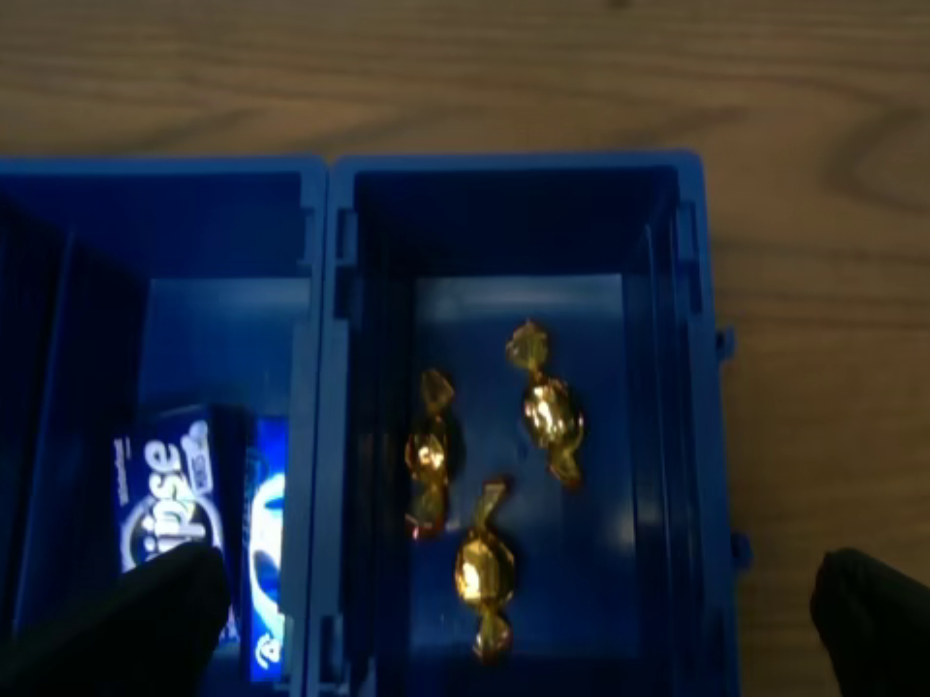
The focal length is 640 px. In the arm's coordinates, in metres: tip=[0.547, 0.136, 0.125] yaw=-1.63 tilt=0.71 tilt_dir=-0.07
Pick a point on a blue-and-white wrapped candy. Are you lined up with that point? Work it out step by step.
Blue-and-white wrapped candy: at (200, 523)
Where the gripper would land if it went straight down: (521, 517)
Offset right in the picture ≈ -0.103 m
Offset up in the picture ≈ -0.004 m
Picture right, in the arm's axes = (cos(yaw), sin(yaw)) = (cos(-1.63), sin(-1.63)) = (-0.059, -0.998)
Picture up, in the arm's axes = (-sin(yaw), cos(yaw)) = (0.998, -0.059)
Move = offset right × picture right + offset up × picture up = -0.103 × (-0.059, -0.998) + (-0.004) × (0.998, -0.059) = (0.002, 0.103) m
Target = tip + move = (0.547, 0.136) + (0.002, 0.103) = (0.549, 0.239) m
Length of the move = √(0.002² + 0.103²) = 0.103 m
Lined up (within 0.02 m)? 0.103 ≥ 0.02, so no
